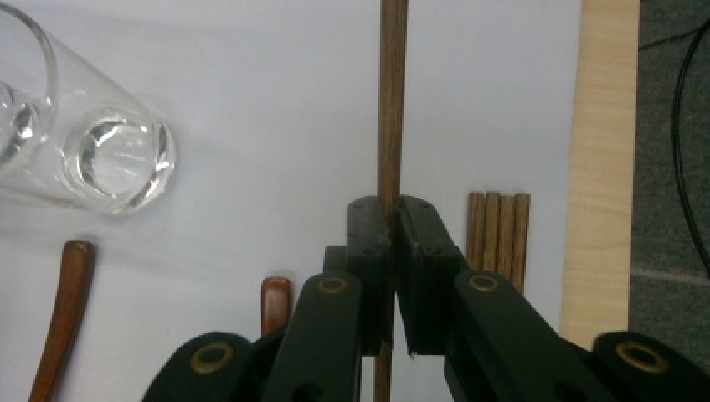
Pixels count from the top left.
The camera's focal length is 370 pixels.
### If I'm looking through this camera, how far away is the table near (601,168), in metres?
0.203 m.

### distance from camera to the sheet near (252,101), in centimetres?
20.9 cm.

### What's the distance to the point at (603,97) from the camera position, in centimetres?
20.9 cm.

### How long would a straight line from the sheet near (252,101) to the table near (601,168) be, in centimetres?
20.1 cm.

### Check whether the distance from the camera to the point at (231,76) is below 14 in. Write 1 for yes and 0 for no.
1

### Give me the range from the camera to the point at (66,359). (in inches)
7.6 in.

